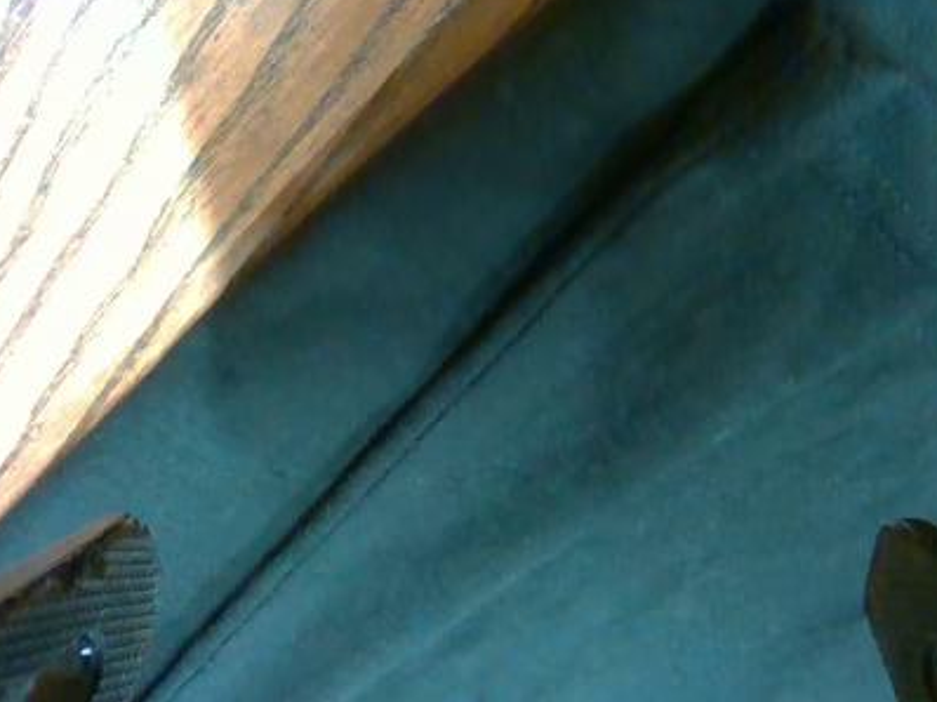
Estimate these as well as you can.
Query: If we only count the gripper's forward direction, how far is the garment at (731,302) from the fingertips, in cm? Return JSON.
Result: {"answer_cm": 6.8}
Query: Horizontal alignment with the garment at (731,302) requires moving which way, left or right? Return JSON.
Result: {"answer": "right"}
